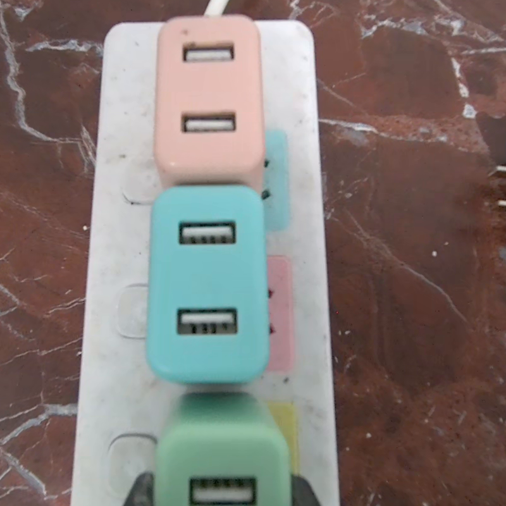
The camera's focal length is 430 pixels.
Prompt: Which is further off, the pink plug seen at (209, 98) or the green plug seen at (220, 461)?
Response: My answer is the pink plug.

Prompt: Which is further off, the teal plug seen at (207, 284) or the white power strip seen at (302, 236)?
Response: My answer is the white power strip.

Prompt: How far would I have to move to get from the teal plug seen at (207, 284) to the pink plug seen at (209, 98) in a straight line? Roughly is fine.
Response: Around 0.04 m, point to point.

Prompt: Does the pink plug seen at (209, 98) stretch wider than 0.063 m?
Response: No

